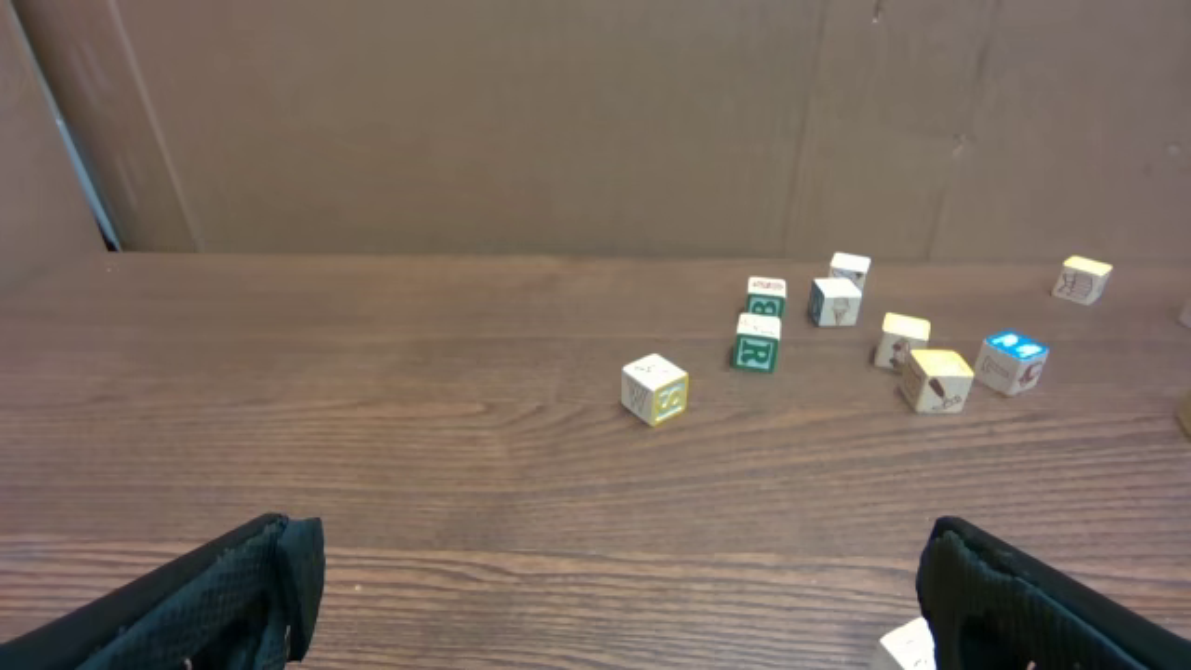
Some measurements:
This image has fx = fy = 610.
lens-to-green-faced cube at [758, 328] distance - 43 centimetres.
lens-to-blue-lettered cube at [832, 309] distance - 48 centimetres.
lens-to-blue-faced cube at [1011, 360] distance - 40 centimetres.
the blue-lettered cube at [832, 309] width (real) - 4 centimetres.
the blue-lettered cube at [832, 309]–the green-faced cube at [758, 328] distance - 9 centimetres.
